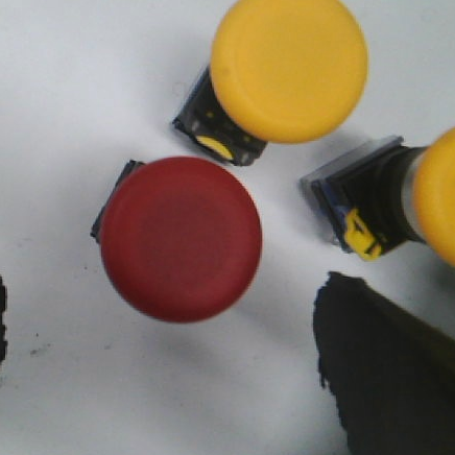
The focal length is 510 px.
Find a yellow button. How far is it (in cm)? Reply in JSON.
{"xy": [290, 51], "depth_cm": 12.1}
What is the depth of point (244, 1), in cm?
12.2
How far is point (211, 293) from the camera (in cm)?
11.8
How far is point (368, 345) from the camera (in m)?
0.095
